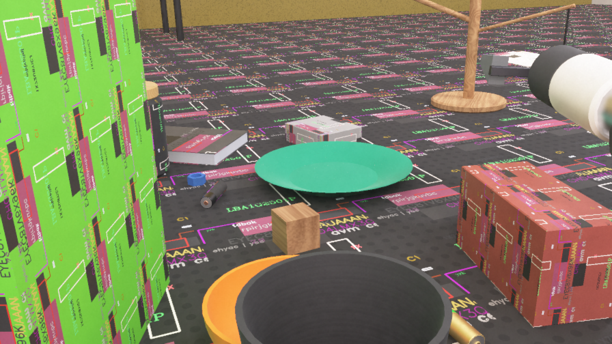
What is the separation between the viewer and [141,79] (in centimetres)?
38.8

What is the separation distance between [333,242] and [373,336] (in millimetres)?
245

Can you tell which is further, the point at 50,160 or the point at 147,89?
the point at 147,89

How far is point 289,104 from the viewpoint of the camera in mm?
1068

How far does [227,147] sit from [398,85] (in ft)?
1.90

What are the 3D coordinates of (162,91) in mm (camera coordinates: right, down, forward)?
(-321, -182, 1229)

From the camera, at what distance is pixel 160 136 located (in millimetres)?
677

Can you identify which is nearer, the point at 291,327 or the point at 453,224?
the point at 291,327

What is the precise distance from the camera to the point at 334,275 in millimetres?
267

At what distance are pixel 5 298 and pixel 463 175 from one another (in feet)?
1.20

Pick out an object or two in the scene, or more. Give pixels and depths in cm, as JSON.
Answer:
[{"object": "battery", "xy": [213, 194], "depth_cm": 60.0}, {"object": "box", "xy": [322, 130], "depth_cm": 77.8}, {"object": "block", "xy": [296, 228], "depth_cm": 48.6}]

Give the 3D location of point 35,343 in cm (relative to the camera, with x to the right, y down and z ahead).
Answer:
(-12.0, 7.6, 24.3)

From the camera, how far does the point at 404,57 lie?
1626 millimetres

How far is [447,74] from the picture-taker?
1348mm

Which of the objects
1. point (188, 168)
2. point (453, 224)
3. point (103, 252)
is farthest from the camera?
point (188, 168)

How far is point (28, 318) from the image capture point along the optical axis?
0.779 ft

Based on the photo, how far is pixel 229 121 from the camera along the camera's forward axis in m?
0.96

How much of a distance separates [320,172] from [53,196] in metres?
0.45
